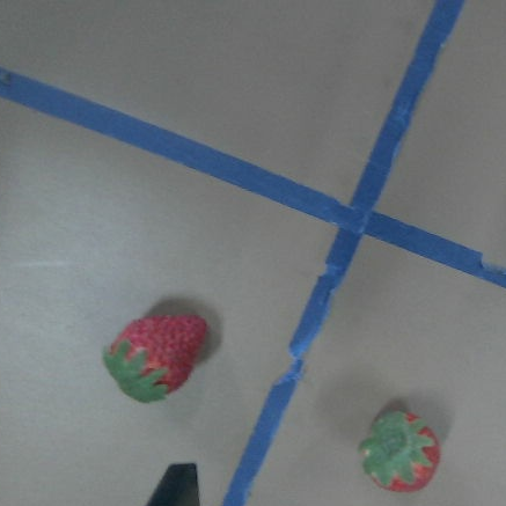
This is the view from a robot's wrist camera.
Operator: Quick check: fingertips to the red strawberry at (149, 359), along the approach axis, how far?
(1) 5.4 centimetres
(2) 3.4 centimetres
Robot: 2
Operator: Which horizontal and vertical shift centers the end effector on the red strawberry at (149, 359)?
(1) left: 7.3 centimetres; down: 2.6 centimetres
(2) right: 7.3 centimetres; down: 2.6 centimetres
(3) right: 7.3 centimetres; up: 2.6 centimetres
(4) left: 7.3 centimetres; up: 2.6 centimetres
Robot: 4
